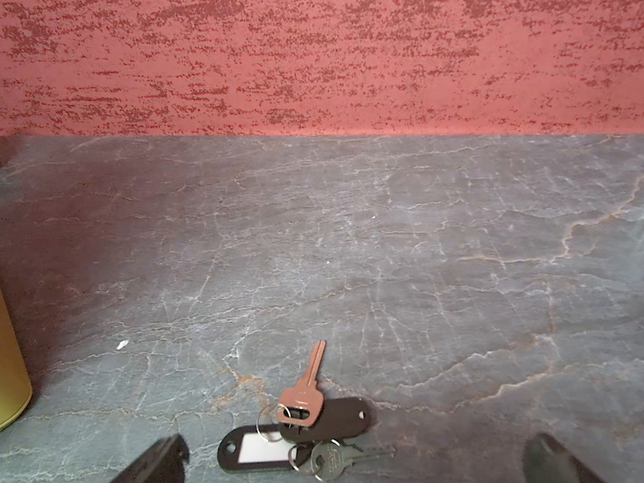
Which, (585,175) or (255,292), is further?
(585,175)

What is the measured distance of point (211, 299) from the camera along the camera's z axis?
26.8 cm

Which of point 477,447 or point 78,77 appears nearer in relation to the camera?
point 477,447

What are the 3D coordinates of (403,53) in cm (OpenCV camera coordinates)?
(8.9, -18.7, 38.6)

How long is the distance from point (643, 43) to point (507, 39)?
128 millimetres

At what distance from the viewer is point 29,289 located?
0.301 m

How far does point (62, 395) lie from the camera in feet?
0.746

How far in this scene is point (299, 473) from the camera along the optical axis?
17.6 centimetres

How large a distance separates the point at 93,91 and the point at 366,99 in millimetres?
358

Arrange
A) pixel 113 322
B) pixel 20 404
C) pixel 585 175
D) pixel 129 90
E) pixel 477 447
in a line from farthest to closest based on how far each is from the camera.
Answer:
1. pixel 129 90
2. pixel 585 175
3. pixel 113 322
4. pixel 20 404
5. pixel 477 447

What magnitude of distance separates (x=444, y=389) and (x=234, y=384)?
0.123 m

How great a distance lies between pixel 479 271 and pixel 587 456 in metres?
0.121

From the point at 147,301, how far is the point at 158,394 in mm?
77

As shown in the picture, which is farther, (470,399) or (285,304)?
(285,304)

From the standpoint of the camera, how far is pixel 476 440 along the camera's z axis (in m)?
0.174

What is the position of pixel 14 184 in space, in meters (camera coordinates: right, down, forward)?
(-0.343, -0.058, 0.430)

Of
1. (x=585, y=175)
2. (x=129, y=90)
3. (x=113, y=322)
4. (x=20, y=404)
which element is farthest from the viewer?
(x=129, y=90)

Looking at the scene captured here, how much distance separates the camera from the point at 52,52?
47.5cm

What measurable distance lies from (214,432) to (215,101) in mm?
383

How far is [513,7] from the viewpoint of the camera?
1.112 ft

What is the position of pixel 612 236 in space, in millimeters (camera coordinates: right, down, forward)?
(224, -3, 259)

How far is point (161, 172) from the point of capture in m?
0.411

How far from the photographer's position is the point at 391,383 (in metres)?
0.202
